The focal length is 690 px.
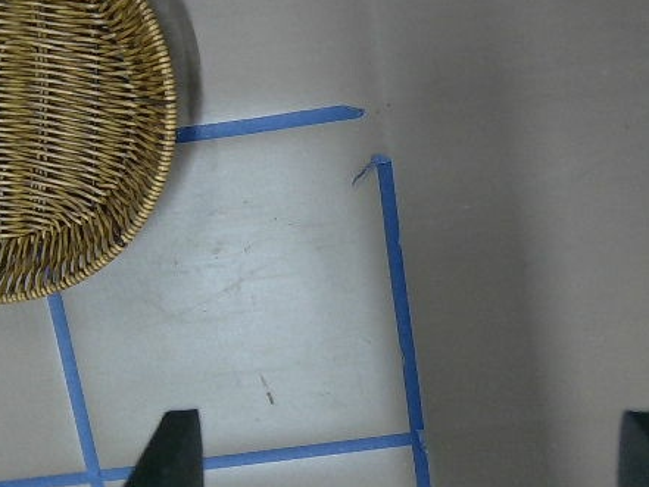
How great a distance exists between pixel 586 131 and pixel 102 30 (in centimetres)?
31.8

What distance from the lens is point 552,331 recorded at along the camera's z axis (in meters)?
0.475

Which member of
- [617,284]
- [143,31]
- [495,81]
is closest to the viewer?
[143,31]

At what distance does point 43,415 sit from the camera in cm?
51.0

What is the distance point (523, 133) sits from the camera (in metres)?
0.442

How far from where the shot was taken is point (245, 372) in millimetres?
494

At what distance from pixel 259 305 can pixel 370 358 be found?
0.086 m

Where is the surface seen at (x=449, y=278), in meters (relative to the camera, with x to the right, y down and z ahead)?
(0.085, 0.024, 0.469)

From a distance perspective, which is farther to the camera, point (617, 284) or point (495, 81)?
point (617, 284)

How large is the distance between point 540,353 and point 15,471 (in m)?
0.391

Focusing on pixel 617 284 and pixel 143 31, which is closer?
pixel 143 31

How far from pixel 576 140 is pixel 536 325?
0.130 metres

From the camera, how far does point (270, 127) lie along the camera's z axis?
0.448 metres

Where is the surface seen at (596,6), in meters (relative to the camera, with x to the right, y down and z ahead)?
(0.171, -0.149, 0.419)

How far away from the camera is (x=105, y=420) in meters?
0.508

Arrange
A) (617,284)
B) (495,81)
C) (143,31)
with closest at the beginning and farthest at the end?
1. (143,31)
2. (495,81)
3. (617,284)

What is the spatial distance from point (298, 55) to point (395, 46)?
6.2 cm

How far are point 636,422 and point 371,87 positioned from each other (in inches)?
13.33

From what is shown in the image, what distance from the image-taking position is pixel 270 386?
49.5 cm

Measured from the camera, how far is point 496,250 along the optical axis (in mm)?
462

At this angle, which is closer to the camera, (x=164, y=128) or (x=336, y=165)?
(x=164, y=128)

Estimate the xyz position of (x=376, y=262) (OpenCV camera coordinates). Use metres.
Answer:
(0.035, 0.013, 0.469)

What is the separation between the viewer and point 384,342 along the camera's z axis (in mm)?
483
